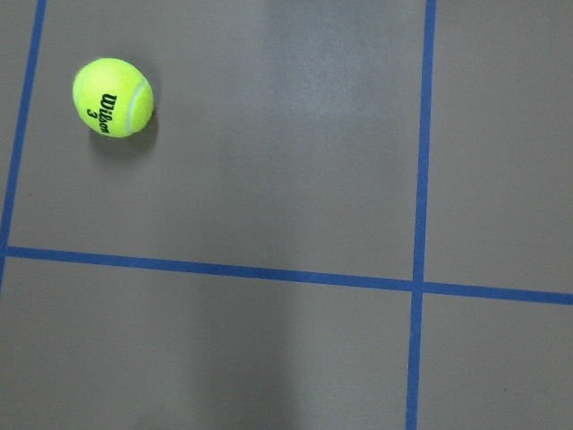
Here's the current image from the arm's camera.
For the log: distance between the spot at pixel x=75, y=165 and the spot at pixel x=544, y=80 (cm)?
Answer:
47 centimetres
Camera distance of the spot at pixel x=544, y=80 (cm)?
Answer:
40 centimetres
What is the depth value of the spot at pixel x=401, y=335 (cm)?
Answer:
38 centimetres
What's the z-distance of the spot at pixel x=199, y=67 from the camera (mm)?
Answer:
416 millimetres
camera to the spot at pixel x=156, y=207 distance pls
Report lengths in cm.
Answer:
40 centimetres
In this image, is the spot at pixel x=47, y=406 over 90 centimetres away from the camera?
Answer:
No
